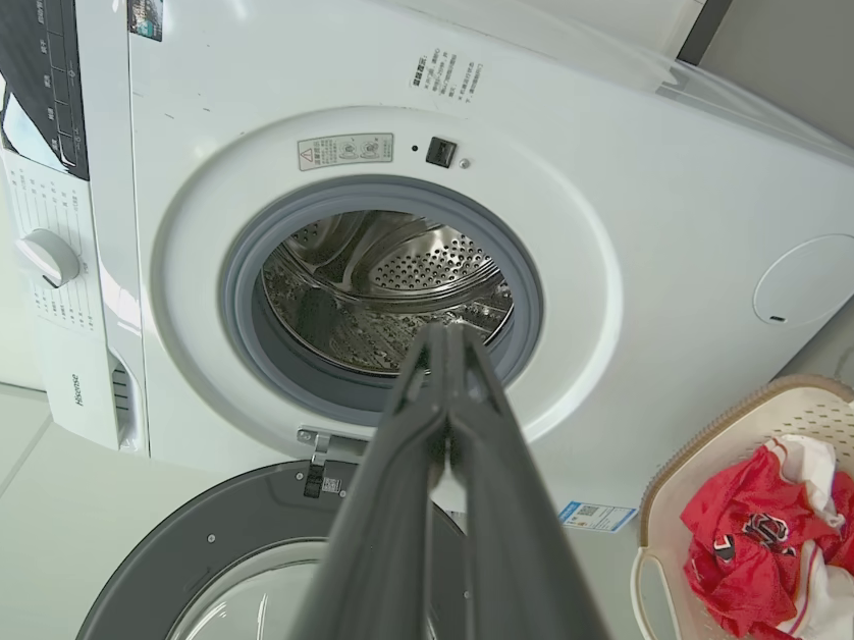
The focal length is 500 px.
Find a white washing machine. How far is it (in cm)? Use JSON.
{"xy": [336, 154], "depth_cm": 43.4}
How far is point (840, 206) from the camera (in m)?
0.45
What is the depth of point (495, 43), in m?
0.36
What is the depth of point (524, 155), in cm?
42.8
